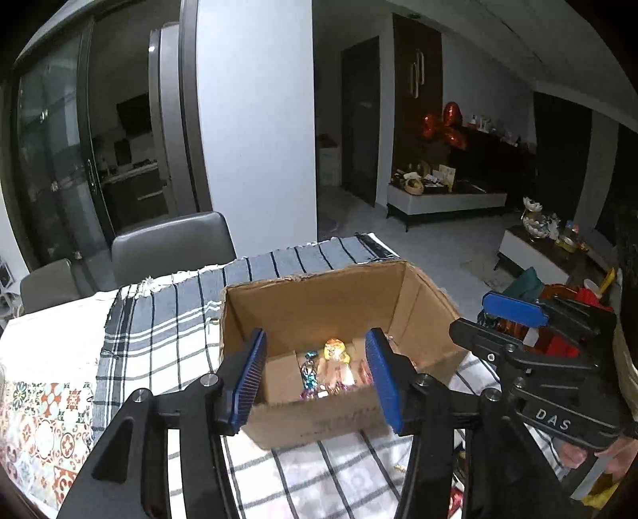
(1) Could you estimate how far the checked cloth seen at (160, 332) is from the camera? [metres]
Solution: 0.39m
(2) Tell me the distance from the viewpoint to the spot at (292, 431). [metres]
Solution: 0.20m
(3) The spot at (342, 178) vs the spot at (424, 225), which is nearer the lens?
Solution: the spot at (424, 225)
